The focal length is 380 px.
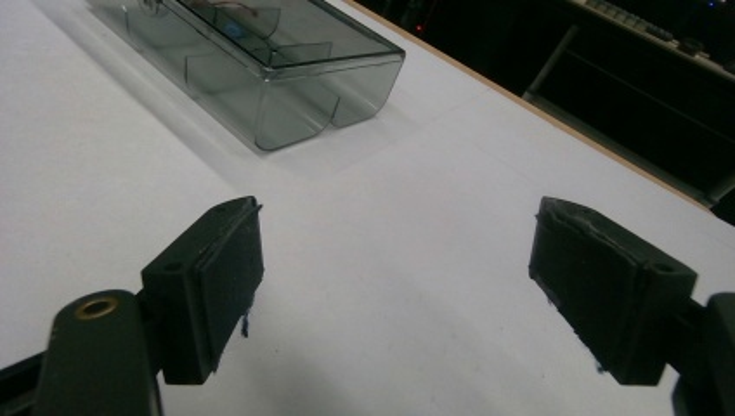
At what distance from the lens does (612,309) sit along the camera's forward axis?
0.072 metres

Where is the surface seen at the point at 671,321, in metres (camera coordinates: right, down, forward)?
(0.054, 0.020, 0.066)

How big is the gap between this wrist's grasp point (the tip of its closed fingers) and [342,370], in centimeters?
5.6

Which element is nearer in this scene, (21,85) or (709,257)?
(21,85)

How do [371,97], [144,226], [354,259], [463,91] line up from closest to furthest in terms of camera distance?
[144,226]
[354,259]
[371,97]
[463,91]

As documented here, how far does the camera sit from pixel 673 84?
1.314m

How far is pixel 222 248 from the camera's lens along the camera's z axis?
0.074 m

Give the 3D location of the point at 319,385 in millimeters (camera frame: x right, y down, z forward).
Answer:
(-16, 59, 125)

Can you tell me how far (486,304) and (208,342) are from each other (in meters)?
0.140

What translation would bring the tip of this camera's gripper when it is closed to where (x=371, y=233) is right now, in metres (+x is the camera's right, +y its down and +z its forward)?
(-0.006, 0.006, 0.074)

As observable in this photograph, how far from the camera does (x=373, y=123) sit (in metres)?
0.270

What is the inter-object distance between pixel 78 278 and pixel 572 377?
7.74 inches

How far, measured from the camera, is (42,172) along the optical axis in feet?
0.489

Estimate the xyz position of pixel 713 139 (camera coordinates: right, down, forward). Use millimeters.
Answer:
(1216, -240, 1314)

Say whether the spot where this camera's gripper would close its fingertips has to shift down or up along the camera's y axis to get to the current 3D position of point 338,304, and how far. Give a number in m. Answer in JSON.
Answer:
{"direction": "down", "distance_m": 0.032}

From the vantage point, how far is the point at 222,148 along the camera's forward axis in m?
0.196

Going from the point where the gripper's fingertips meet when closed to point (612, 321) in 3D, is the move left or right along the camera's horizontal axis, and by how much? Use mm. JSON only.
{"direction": "right", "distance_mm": 38}

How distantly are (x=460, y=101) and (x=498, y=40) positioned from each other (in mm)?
1388

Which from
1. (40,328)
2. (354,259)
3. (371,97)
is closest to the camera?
(40,328)

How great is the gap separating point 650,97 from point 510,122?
137.0 cm

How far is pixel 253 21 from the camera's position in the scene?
0.954 ft

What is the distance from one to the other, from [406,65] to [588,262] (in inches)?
13.62

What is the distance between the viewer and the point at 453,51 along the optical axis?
1.803m

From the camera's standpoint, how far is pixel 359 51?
0.898 ft

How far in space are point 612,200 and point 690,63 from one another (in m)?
0.846

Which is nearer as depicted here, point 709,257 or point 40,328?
point 40,328

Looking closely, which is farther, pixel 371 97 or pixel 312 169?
pixel 371 97
